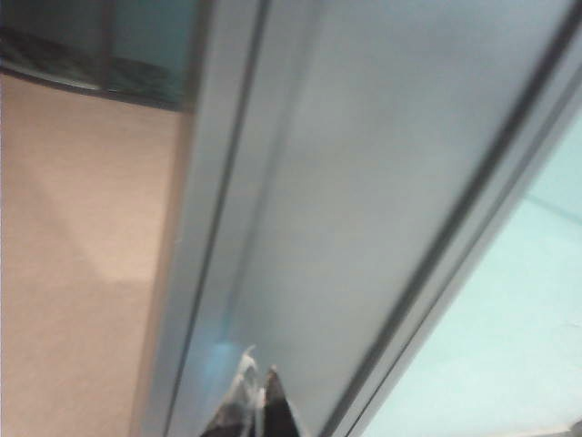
- Quick check: how far is the spot at column 186, row 420 from the spot at column 116, row 25, in cm? No need to be exact. Leave out the unit.
= 272
- At what distance from the camera does the spot at column 116, row 25 appear, in cm? No need to be exact. Leave out the unit.
= 255
- Is the spot at column 105, row 346 at less than 200 cm from the camera? Answer yes or no.
= Yes.
- What's the length of the vector from the spot at column 105, row 346 to the spot at column 376, row 331, in cm? No need to be exact. Leave out the unit.
= 103
- Depth order question: does the spot at column 339, row 350 come after the spot at column 546, row 142 going away from the camera? Answer yes or no.
= Yes.
- How far away does the spot at column 186, row 420 sit from the point where this was shot, in cm? No need to be exact. Leave out the unit.
= 45
- So how far is the spot at column 339, row 350 from the spot at column 125, row 393, in cm? No need to be exact. Leave out the unit.
= 90
- How far is the spot at column 376, row 331 from where the picture was taken, in cm? No need to be exact. Leave out the unit.
= 47
